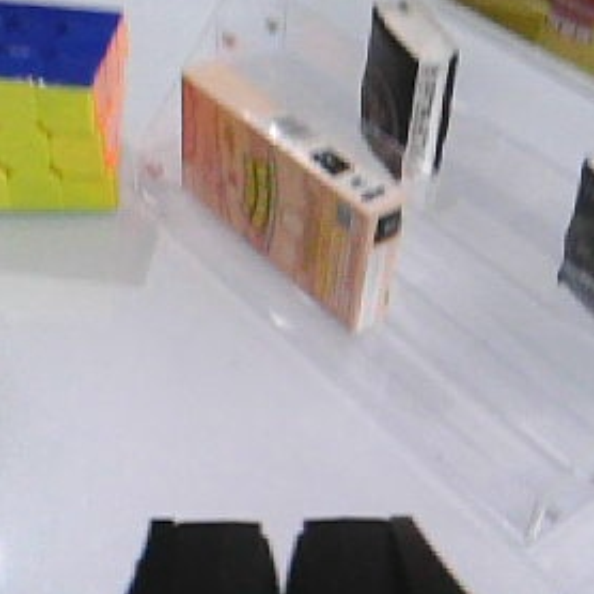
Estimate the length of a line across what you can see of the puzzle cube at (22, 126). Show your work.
Real span ~ 11.3 cm
Edge pixels: (18, 208), (30, 6)
Apparent span = sqrt((30 - 18)**2 + (208 - 6)**2) = 202 px
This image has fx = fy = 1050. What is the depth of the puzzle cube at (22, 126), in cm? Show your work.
Depth = focal length * real span / apparent span = 1050 * 11.3 / 202 = 58.7 cm
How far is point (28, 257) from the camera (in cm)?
57.9
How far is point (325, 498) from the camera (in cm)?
47.4
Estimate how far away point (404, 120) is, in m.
0.496
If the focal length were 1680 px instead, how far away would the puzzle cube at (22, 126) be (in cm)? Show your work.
Depth = focal length * real span / apparent span = 1680 * 11.3 / 202 = 94.0 cm
